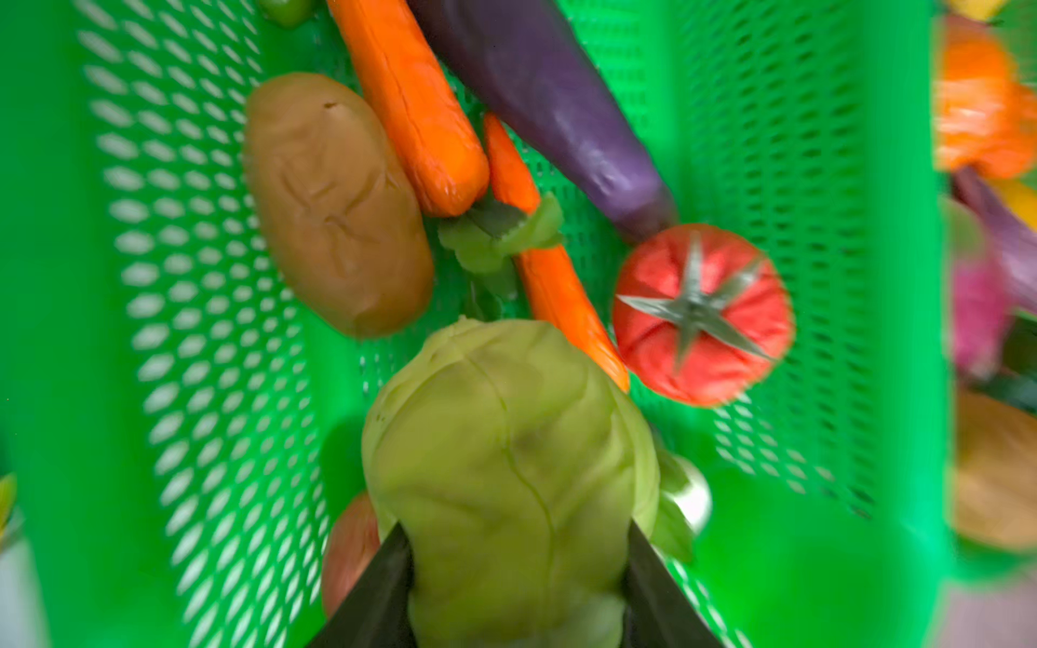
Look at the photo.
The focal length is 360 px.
> Not the length, the width: how wide is the brown potato at (x=336, y=203), in cm?
5.1 cm
> From the carrot at (x=408, y=93), how far is the purple aubergine at (x=509, y=48), in cm?
4.7 cm
> dist the red tomato at (x=751, y=318) to the brown potato at (x=336, y=203), in cm?
15.5 cm
> How far away from the viewer does the red tomato at (x=751, y=318) sit, in cm?
14.0 cm
> What is the distance between the camera and the green cabbage, in cm?
7.2 cm
